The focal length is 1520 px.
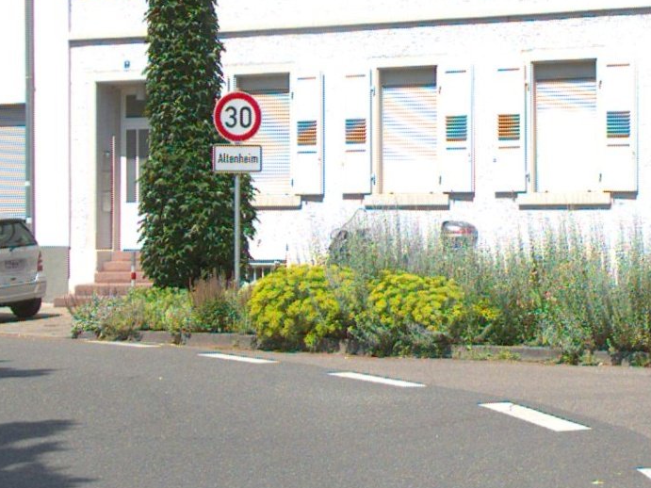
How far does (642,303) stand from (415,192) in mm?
9400

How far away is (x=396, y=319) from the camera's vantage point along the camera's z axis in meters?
16.0

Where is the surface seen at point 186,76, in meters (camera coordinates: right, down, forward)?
(-1.76, -2.03, 19.47)

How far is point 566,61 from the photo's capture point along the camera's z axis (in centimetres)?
2250

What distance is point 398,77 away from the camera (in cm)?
2386

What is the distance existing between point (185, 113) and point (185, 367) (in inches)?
205

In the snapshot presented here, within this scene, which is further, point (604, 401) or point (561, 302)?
point (561, 302)

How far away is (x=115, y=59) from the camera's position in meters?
26.0

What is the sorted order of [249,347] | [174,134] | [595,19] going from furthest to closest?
[595,19] → [174,134] → [249,347]

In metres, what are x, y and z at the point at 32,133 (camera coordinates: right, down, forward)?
(-5.03, -1.83, 26.62)

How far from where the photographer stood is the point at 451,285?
1622 cm

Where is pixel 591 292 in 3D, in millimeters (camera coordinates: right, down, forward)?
(2642, 461, 15037)

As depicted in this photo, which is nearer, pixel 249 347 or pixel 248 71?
pixel 249 347

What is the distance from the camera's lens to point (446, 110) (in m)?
23.3

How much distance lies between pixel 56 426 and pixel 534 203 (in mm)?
13318

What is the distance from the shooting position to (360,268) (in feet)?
53.5

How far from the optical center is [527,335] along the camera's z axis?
15.7m

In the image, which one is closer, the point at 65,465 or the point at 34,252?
the point at 65,465

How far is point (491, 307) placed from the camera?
51.9ft

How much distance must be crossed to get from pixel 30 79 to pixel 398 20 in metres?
6.85

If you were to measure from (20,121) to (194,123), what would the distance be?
8.42m

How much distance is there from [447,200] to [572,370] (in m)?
9.26

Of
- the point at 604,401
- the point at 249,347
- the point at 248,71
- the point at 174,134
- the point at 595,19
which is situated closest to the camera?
the point at 604,401
